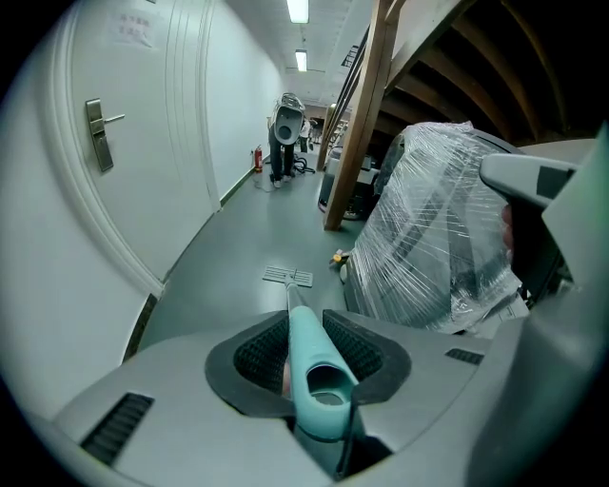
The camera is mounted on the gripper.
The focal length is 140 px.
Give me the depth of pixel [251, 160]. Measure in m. Around 2.481 m
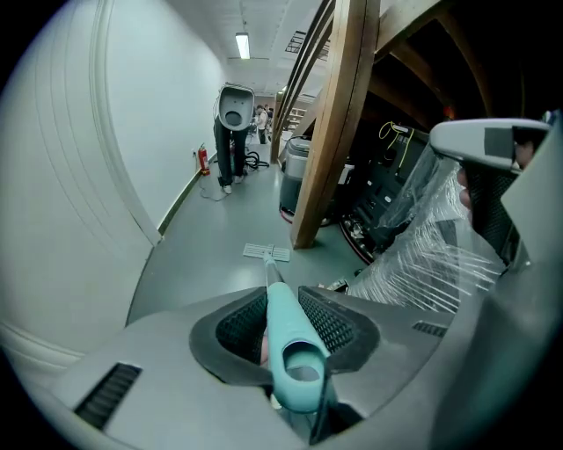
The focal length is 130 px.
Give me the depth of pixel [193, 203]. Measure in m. Around 1.614 m
